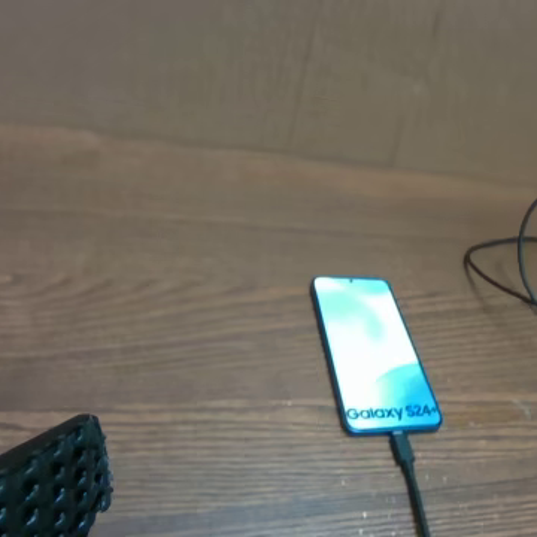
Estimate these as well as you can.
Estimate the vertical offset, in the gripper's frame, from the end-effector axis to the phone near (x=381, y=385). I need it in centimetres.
down: 16.6
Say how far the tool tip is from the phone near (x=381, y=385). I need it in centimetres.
27.5
